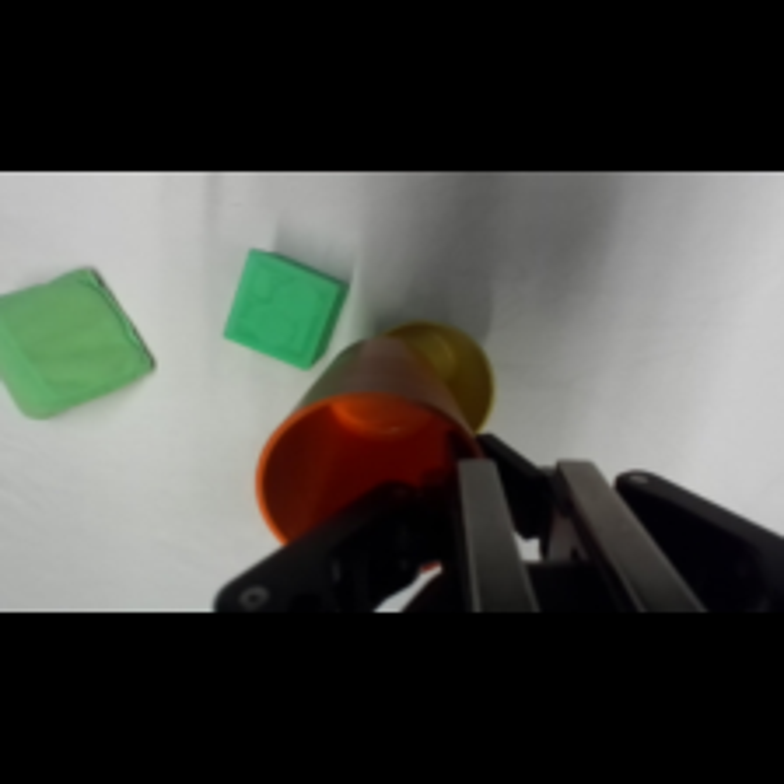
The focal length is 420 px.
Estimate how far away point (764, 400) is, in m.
0.308
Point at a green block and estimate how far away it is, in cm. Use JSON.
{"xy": [285, 309], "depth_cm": 25.0}
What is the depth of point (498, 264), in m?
0.290
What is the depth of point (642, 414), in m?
0.313
